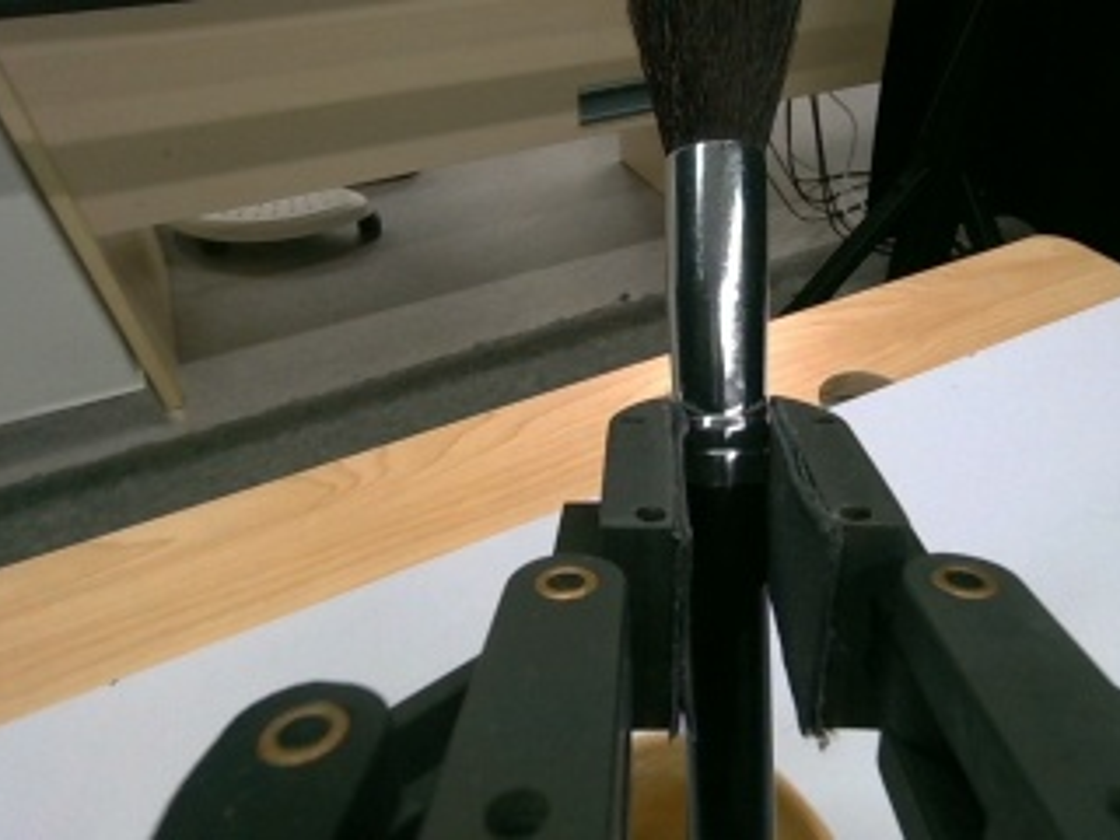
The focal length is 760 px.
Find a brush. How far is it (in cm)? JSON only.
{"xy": [712, 43], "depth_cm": 8.5}
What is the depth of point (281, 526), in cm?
33.5
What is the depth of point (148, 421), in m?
1.28
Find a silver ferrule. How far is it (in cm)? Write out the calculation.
Location: (712, 187)
Edge pixels: (715, 141), (715, 484)
Span in the image = 484 - 141 = 343 px
Actual span ≈ 3.9 cm
Depth = focal length * actual span / span in the image = 760 * 3.9 / 343 = 8.6 cm
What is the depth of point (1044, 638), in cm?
6.3
